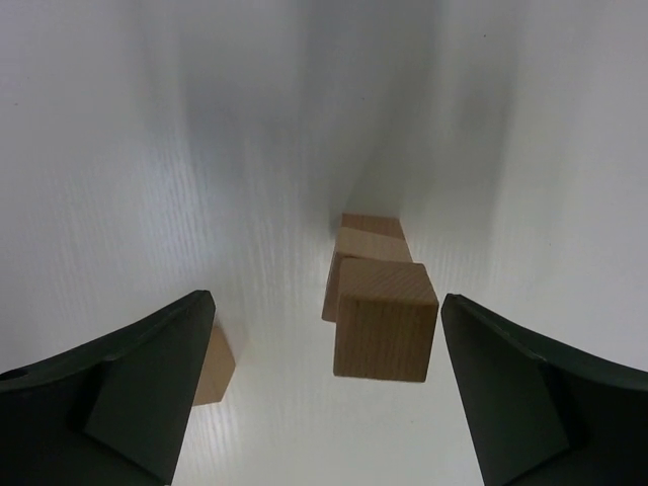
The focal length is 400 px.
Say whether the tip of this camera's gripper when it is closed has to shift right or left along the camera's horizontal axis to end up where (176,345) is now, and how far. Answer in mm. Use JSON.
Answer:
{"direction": "left", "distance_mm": 42}

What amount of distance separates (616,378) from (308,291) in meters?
0.158

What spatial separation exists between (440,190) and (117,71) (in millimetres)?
160

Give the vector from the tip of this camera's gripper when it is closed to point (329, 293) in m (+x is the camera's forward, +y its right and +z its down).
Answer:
(0.002, 0.002, -0.005)

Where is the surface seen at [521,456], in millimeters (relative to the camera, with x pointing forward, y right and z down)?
(89, 43, 47)

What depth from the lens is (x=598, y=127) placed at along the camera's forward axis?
0.177 meters

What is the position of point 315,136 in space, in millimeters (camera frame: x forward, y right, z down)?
(186, -7, -52)

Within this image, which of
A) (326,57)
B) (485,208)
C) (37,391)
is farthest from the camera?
(485,208)

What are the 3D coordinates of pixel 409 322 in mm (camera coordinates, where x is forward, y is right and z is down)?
(120, 24, 22)

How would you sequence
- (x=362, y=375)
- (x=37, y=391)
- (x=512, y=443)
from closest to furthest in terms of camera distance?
1. (x=37, y=391)
2. (x=512, y=443)
3. (x=362, y=375)

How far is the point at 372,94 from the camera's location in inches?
7.01

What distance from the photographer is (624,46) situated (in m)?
0.166

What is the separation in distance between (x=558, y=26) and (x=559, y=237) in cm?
9.5

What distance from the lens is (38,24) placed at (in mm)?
175

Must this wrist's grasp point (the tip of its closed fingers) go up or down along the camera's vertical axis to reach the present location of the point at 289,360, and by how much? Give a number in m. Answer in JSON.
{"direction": "down", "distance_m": 0.045}

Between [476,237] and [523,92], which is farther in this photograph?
[476,237]

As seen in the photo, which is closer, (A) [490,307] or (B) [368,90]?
(B) [368,90]

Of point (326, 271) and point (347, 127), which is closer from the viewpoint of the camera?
point (347, 127)

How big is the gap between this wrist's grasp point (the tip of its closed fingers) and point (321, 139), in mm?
82

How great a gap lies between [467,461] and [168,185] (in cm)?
24.5

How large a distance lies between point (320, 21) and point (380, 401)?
8.09 inches

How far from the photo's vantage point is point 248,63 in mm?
176

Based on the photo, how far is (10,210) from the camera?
0.682 ft

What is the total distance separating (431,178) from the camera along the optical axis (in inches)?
7.49

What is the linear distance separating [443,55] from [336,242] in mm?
95

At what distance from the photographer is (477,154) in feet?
0.607

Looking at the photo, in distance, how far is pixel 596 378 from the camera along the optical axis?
0.234 feet
